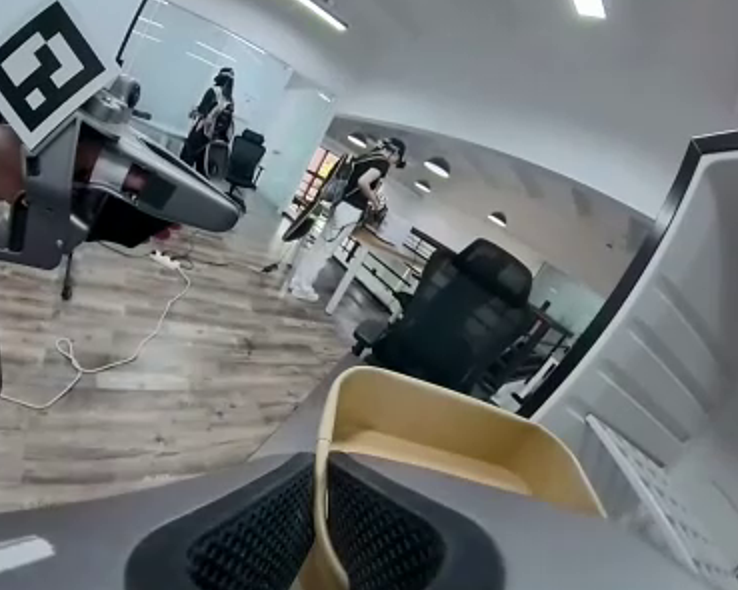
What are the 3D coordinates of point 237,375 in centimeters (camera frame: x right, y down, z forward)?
(-65.9, 40.9, 140.1)

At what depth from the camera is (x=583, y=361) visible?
226 mm

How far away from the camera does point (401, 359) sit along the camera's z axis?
4.407 feet

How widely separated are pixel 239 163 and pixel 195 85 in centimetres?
131.7

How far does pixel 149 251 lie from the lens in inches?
72.61

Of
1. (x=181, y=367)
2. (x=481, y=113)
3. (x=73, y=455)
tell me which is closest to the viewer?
(x=73, y=455)

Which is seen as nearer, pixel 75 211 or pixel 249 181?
pixel 75 211

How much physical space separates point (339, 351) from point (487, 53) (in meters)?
3.575

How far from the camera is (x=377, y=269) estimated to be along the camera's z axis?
12.883 ft

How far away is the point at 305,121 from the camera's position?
437.2 centimetres

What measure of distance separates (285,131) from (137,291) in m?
3.991

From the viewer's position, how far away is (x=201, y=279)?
1.954m

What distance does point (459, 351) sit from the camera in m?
1.265

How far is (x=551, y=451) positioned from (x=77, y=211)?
0.333 meters

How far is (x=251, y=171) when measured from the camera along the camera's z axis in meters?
4.134

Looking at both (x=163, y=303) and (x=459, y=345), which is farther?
(x=163, y=303)

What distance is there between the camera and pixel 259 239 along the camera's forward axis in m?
3.428

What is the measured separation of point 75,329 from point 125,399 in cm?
45.0

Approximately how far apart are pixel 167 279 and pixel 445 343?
172.8cm

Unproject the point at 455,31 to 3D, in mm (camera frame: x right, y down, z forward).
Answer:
(1155, -3213, 3015)

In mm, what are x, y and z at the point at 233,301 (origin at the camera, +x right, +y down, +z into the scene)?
(-938, 42, 1953)

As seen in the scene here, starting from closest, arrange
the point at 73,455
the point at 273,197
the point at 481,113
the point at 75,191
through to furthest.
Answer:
the point at 75,191
the point at 73,455
the point at 481,113
the point at 273,197

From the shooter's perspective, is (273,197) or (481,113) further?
(273,197)
